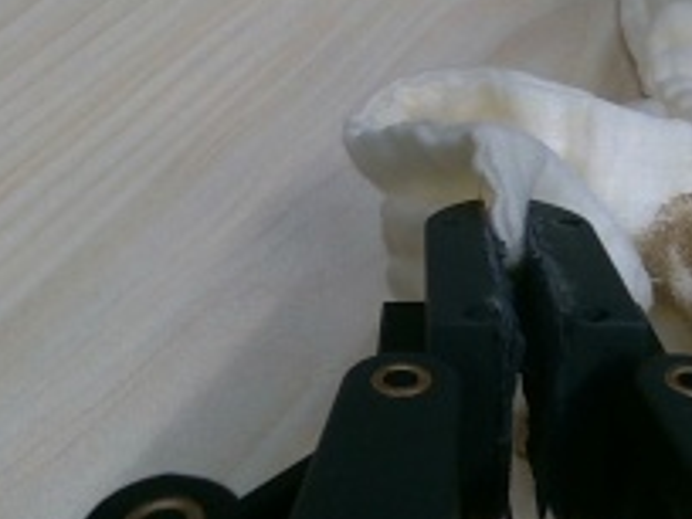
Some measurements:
How far does the camera sit from point <300, 123>? ~7 in
What's the distance from my viewpoint to point <76, 178>? ~7 in
Compute the depth of point <164, 212> in camera coordinates. ~7 in
